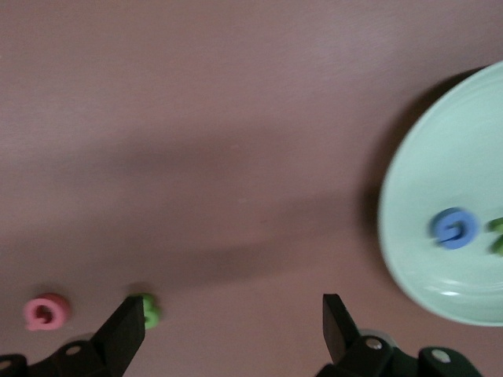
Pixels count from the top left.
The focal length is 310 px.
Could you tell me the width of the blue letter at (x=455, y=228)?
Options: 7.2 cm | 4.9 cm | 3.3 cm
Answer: 3.3 cm
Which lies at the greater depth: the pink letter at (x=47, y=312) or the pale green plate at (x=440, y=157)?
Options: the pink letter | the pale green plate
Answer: the pink letter
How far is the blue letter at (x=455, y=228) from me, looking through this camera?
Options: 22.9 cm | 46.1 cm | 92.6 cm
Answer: 22.9 cm
